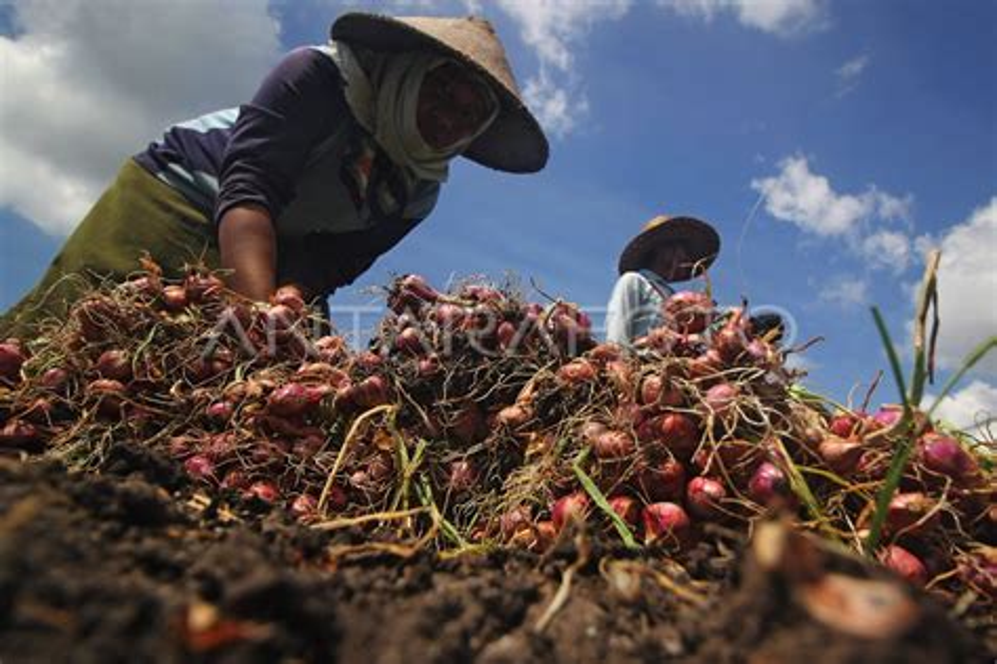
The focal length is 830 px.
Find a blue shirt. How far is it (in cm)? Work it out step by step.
Position in the image: (295, 173)
Edges: (196, 118), (404, 234)
Size in pixels = √((404 - 196)² + (234 - 118)²) = 238 px
Real size ≈ 41.1 cm
Distance = focal length · real size / size in pixels = 830 · 41.1 / 238 = 143.3 cm
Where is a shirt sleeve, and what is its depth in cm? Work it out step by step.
Position in the image: (280, 131)
Edges: (219, 219), (327, 57)
Size in pixels = √((327 - 219)² + (219 - 57)²) = 195 px
Real size ≈ 31.4 cm
Distance = focal length · real size / size in pixels = 830 · 31.4 / 195 = 133.7 cm
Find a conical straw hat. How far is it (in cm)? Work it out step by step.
Position in the image: (480, 57)
Edges: (348, 13), (547, 152)
Size in pixels = √((547 - 348)² + (152 - 13)²) = 243 px
Real size ≈ 43.0 cm
Distance = focal length · real size / size in pixels = 830 · 43.0 / 243 = 146.9 cm
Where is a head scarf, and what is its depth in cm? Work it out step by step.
Position in the image: (400, 106)
Edges: (333, 40), (451, 158)
Size in pixels = √((451 - 333)² + (158 - 40)²) = 167 px
Real size ≈ 28.5 cm
Distance = focal length · real size / size in pixels = 830 · 28.5 / 167 = 141.6 cm
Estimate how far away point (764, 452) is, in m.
0.80
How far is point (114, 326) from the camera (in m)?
1.03
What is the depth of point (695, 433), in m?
0.83
